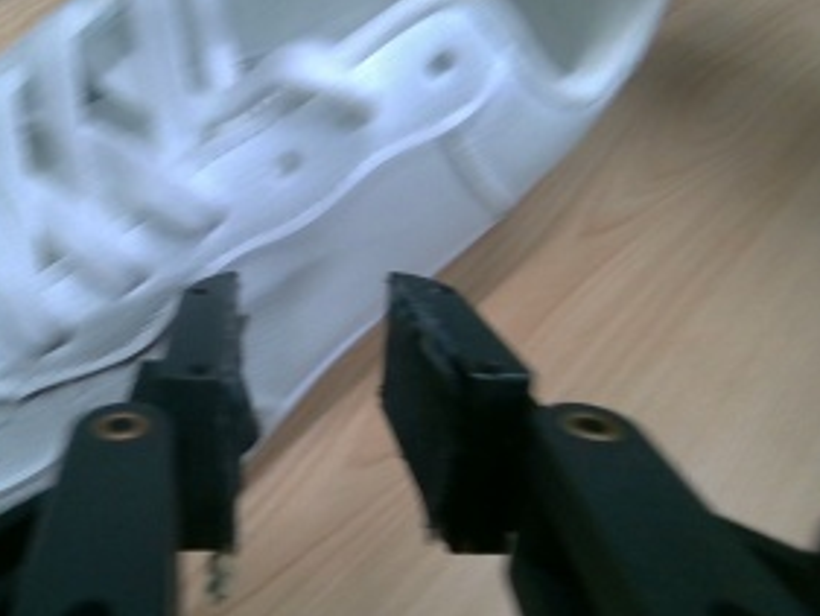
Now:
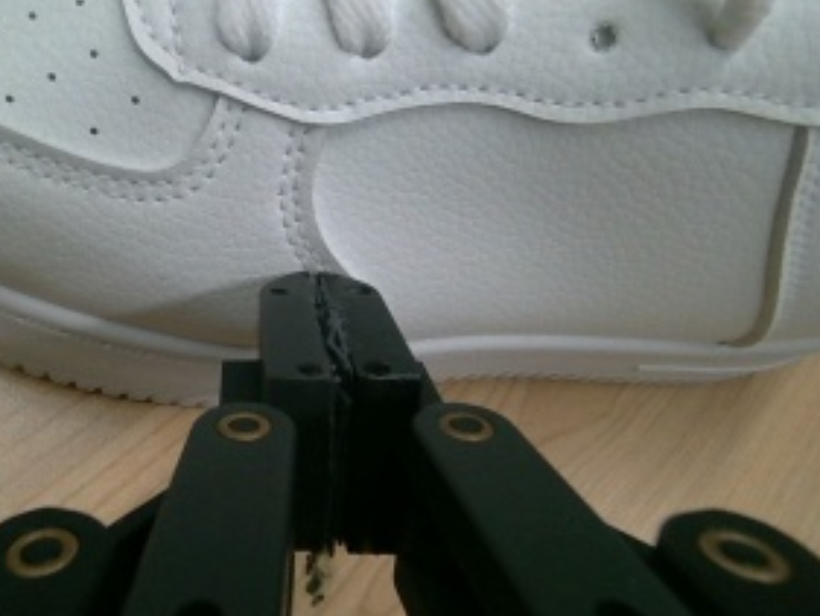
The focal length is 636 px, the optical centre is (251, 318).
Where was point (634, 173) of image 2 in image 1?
[368, 234]
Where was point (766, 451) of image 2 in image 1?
hidden
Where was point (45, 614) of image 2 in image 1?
on the gripper
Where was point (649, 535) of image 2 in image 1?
hidden
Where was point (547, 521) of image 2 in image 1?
on the gripper
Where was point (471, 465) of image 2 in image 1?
on the gripper
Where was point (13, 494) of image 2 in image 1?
out of view
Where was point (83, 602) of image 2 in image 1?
on the gripper
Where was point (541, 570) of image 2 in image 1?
on the gripper
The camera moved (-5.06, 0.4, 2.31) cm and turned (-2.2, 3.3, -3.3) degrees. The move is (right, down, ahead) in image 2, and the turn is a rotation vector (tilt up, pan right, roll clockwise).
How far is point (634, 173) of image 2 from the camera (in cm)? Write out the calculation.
Match in image 1: (368, 234)
Lens distortion: small
Without the rotation = (368, 234) rotated by (2.2, -3.3, 3.3) degrees = (336, 216)
Parallax in x = 336 − 634 = -298 px
Pixels from centre = 336 − 251 = 85 px
Depth = (focal length × move right − pixels from centre × move ahead) / parallax = (636 × (-5.06) − 85 × 2.31) / (-298) = (-3218.16 − 196.35) / (-298) = -3414.51 / (-298) = 11.5 cm
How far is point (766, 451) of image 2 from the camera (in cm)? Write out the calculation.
Match in image 1: hidden, so can't triangulate
Estimated depth ≈ 18.0 cm
